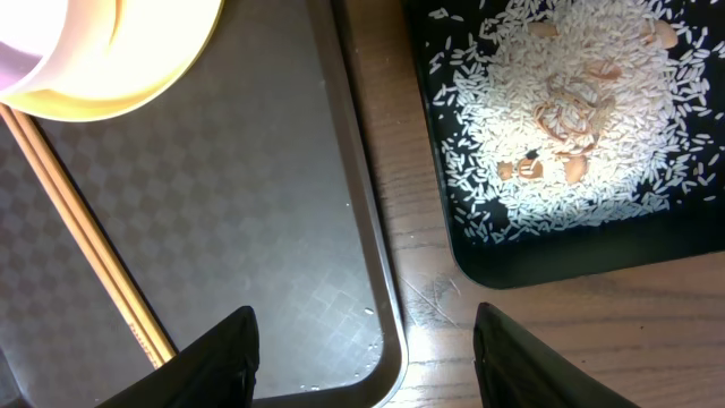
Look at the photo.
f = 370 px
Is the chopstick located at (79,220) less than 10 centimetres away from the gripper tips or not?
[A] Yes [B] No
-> B
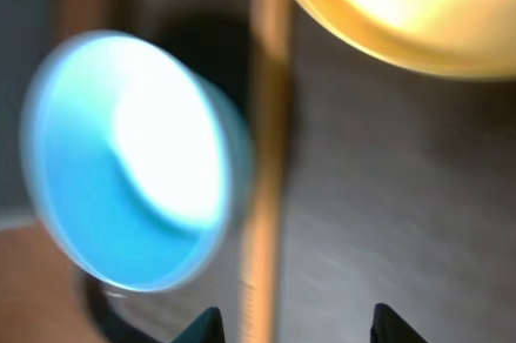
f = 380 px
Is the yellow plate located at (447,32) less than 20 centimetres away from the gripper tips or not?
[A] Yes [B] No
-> A
